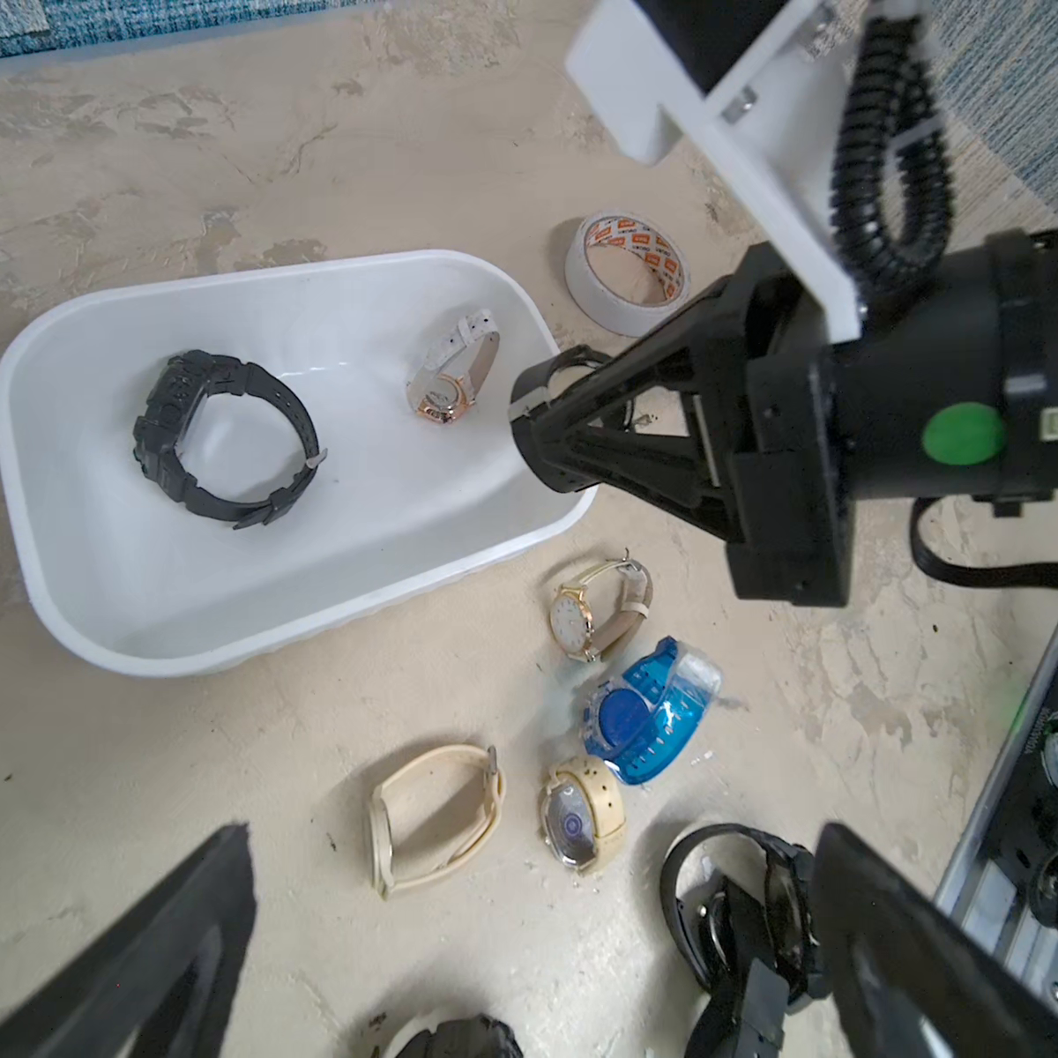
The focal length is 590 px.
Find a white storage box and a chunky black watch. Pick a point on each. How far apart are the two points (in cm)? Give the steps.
White storage box: at (167, 592), depth ≈ 27.2 cm
Chunky black watch: at (197, 376), depth ≈ 26.9 cm
Offset across the image ≈ 9.4 cm
Depth offset = 27.2 - 26.9 = 0.3 cm
Straight-line distance = sqrt(offset across the image^2 + depth offset^2) = sqrt(9.4^2 + 0.3^2) = 9.4 cm
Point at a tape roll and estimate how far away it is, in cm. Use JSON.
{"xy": [626, 317], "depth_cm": 41.2}
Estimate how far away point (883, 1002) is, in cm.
8.0
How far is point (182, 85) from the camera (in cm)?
38.8
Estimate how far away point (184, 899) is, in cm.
7.7
